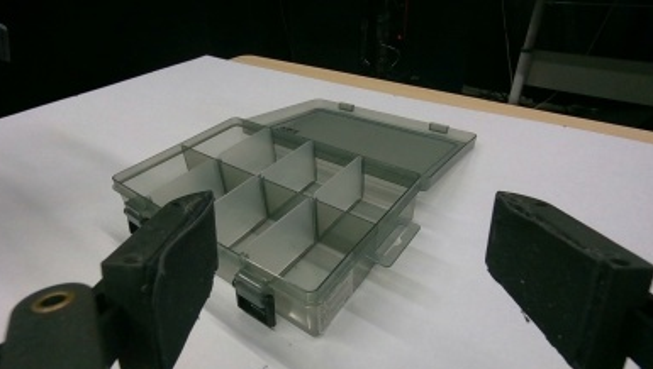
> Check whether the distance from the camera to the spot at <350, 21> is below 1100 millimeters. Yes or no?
No
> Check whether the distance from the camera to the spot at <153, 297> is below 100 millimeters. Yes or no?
Yes
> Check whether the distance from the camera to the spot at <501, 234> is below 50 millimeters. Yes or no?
No
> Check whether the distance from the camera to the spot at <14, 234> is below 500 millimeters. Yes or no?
Yes
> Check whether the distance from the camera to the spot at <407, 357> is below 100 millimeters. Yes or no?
No
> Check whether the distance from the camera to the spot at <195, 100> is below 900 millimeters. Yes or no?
Yes
